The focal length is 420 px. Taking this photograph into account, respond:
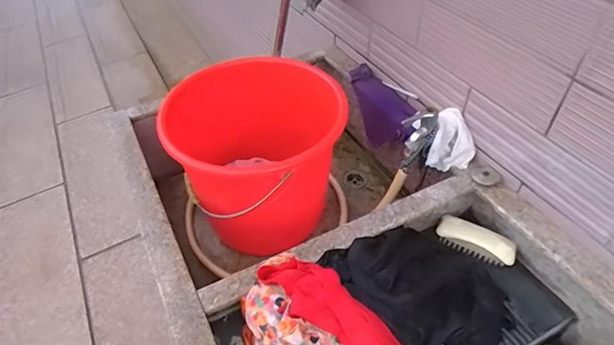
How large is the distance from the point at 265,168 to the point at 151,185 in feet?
0.805

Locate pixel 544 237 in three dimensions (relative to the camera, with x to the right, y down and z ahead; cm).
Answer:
(36.4, 10.0, 67.0)

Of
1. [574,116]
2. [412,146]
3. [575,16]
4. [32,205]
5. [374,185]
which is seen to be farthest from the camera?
[32,205]

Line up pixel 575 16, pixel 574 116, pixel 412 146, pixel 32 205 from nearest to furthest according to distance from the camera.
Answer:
pixel 575 16 → pixel 574 116 → pixel 412 146 → pixel 32 205

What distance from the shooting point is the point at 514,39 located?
632 mm

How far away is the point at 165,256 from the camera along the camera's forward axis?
64.8 centimetres

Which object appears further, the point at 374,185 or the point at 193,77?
the point at 374,185

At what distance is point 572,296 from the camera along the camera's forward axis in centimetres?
69.4

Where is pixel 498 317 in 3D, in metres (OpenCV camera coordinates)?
(0.291, 0.223, 0.659)

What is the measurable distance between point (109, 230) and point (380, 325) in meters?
1.318

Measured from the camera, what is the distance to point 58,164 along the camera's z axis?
170.3 cm

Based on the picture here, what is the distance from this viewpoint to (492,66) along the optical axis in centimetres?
68.7

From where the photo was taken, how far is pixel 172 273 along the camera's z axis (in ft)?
2.066

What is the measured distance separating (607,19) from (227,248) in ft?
2.388

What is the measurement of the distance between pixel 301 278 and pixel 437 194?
0.989 ft

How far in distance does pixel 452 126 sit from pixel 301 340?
1.525 ft

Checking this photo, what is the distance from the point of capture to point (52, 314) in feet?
4.428

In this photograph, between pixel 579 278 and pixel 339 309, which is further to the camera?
pixel 579 278

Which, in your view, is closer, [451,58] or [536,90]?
[536,90]

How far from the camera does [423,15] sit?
78.0 cm

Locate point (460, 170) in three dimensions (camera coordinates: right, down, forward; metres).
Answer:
(0.275, -0.003, 0.776)

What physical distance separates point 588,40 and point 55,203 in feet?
5.892

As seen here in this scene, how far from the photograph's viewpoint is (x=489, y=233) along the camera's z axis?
75.3 cm
